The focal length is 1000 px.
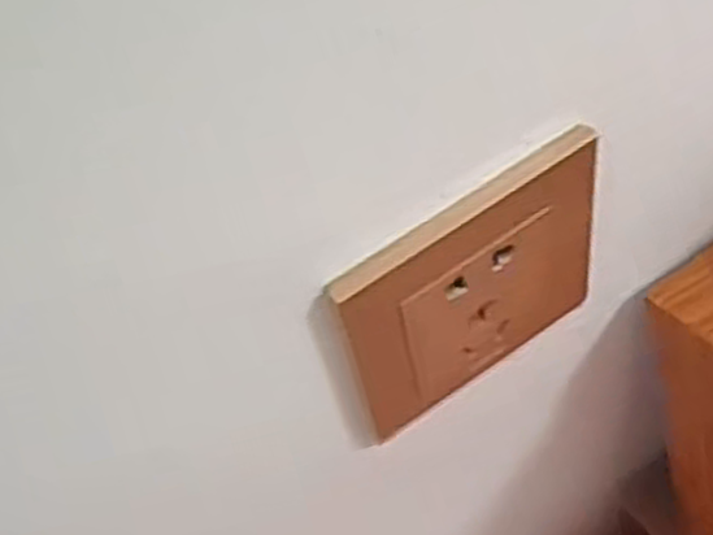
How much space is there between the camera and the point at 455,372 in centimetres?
31.1

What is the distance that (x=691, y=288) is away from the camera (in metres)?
0.348

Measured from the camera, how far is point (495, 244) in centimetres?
28.0

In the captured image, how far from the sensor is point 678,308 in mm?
346

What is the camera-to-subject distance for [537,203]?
0.281 meters

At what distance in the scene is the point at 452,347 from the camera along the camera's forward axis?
30.1 cm

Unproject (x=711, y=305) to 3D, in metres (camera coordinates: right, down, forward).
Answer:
(0.125, 0.013, 0.341)

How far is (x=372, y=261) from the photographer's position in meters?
0.259

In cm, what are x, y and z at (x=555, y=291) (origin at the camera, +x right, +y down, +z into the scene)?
(6.4, 0.8, 31.8)

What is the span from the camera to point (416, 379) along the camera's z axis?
30.1 centimetres

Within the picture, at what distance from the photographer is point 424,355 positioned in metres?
0.294
